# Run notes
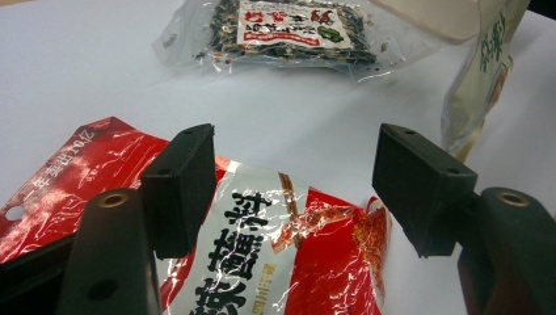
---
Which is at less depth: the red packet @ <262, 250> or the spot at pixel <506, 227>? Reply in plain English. The spot at pixel <506, 227> is the nearer one.
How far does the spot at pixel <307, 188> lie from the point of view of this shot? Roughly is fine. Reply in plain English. Around 184 mm.
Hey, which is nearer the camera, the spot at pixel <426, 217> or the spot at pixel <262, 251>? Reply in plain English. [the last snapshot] It looks like the spot at pixel <426, 217> is nearer.
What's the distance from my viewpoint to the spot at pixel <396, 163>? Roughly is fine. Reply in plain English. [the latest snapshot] It's about 95 mm away.
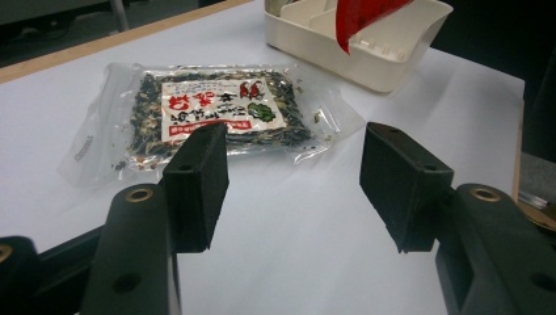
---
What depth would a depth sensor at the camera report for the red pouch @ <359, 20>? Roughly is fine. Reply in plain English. 246 mm.
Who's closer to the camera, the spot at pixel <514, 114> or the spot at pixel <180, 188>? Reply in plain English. The spot at pixel <180, 188> is nearer.
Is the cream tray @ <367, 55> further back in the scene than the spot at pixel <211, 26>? No
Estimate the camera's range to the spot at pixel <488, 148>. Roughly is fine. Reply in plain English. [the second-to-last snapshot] About 246 mm.
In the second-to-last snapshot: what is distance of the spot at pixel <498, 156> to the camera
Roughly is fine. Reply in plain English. About 241 mm from the camera.
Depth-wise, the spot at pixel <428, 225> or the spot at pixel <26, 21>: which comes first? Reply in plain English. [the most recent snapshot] Going with the spot at pixel <428, 225>.
